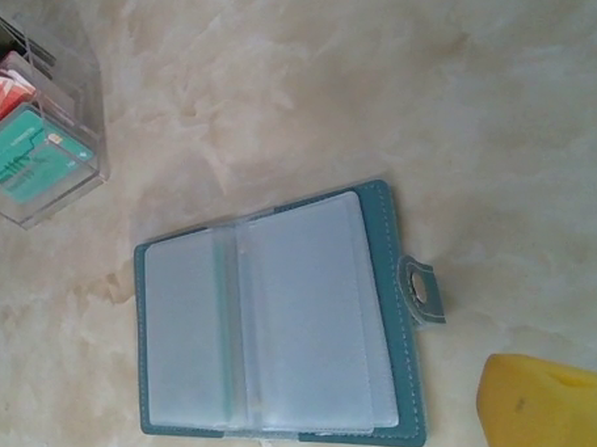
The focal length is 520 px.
Question: Which way does the teal credit card @ 26,154 travel if it's shoved outward, away from the photo's middle, left or right?
Answer: left

Question: After mirroring the image top-to-bottom, on which side of the gripper, left or right, would the teal credit card @ 26,154 sit?
Answer: left

